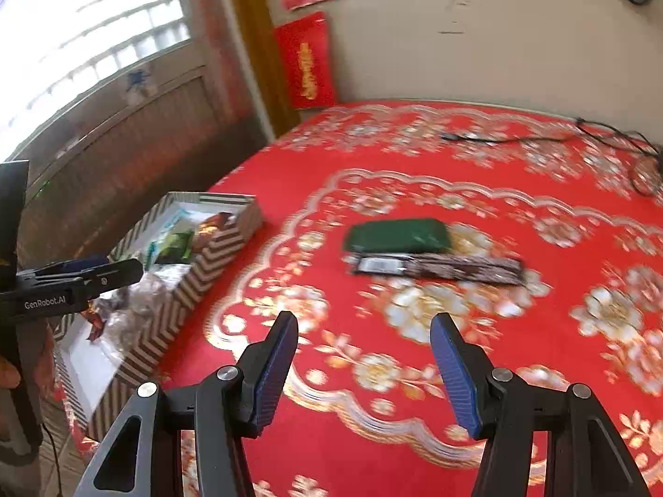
Measuring distance in pixels from the image's bottom edge, which of the red packet at pixel <302, 38> or the dark green packet at pixel <385, 234> is farther?
Options: the dark green packet | the red packet
Answer:
the red packet
If you index the photo as a matrix with rows counted from the top, does the dark green packet at pixel <385, 234> sit in a later row than the red packet at pixel <302, 38>?
Options: no | yes
Answer:
yes
Adding atmospheric haze in post, where far objects fade toward gray, which of the red packet at pixel <302, 38> or the dark green packet at pixel <385, 234> would fade more toward gray?
Options: the red packet | the dark green packet
Answer:
the red packet
If the picture stays fixed, which way must the frame move to put the red patterned cloth at pixel <502, 198> in the centre, left or right?
Options: right | left
Answer:
right
